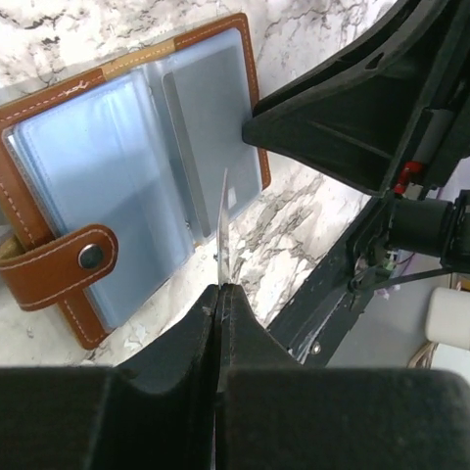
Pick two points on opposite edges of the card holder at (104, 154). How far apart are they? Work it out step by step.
Real size ≈ 9.7 cm
Edge pixels: (91, 70), (174, 271)
Apparent size = √((174 - 91)² + (271 - 70)²) = 217 px
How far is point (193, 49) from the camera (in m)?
0.195
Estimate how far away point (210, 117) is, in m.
0.209
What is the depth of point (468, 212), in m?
0.402
